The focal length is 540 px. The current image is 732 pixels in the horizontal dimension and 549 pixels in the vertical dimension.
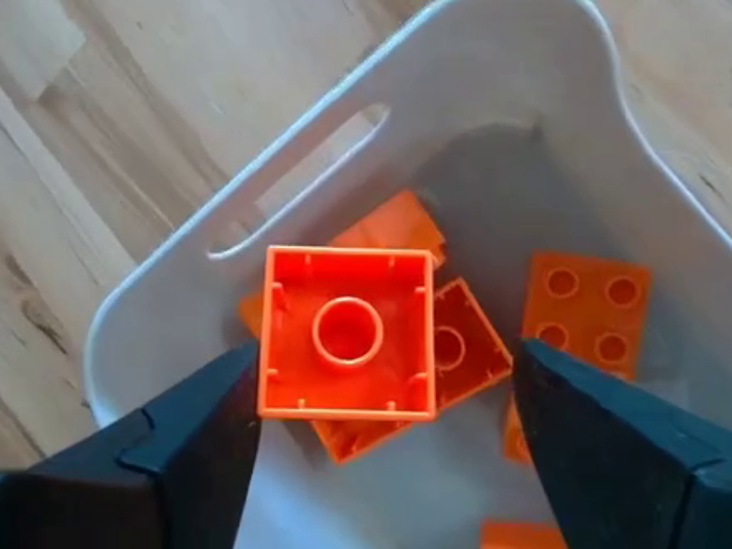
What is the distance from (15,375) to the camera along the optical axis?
0.782 feet

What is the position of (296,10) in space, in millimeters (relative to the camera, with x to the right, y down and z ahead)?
(-25, -96, 195)

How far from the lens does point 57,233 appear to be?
0.752 feet

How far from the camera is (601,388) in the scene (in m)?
0.084

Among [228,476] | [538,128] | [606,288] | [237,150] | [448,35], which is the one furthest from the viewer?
[237,150]

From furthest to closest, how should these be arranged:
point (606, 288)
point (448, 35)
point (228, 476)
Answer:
point (606, 288) → point (448, 35) → point (228, 476)

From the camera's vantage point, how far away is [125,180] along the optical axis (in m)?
0.215

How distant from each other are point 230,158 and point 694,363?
173 millimetres

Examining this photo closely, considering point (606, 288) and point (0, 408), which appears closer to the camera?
point (606, 288)

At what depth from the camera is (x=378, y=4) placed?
0.189 m

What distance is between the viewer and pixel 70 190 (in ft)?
0.735

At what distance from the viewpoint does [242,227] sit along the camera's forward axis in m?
0.214

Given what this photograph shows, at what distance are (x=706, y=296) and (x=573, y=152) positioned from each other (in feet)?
0.183

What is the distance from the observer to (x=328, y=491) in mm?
214

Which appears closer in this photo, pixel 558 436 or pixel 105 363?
pixel 558 436

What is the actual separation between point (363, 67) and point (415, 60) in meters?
0.013

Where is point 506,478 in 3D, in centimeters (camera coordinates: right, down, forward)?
(5.1, 7.5, 20.0)

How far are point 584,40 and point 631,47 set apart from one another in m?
0.082

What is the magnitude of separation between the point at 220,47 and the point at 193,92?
0.065ft

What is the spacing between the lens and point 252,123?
201mm

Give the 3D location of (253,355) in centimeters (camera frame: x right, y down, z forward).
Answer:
(-2.0, 1.4, 9.6)

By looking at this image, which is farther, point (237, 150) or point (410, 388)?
point (237, 150)

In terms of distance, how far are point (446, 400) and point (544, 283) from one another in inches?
1.83
